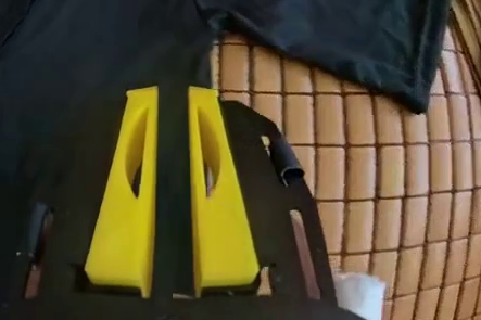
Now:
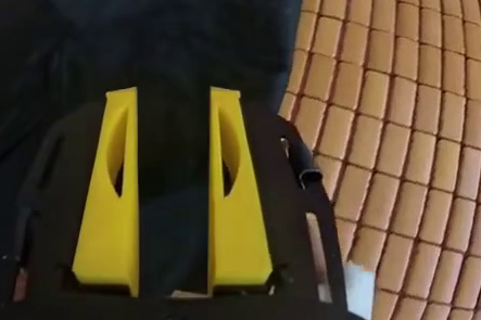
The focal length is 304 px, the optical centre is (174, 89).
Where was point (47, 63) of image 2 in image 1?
out of view
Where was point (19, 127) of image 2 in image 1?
out of view
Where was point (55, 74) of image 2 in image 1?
out of view
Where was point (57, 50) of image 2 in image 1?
out of view
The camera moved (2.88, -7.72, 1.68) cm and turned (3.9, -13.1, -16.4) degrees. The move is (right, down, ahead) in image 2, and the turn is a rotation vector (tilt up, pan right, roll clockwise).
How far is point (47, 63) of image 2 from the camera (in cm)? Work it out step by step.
Match in image 1: out of view, so can't triangulate
Depth by eye ≈ 34.3 cm
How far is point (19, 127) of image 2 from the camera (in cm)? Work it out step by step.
Match in image 1: out of view, so can't triangulate
Depth by eye ≈ 32.0 cm
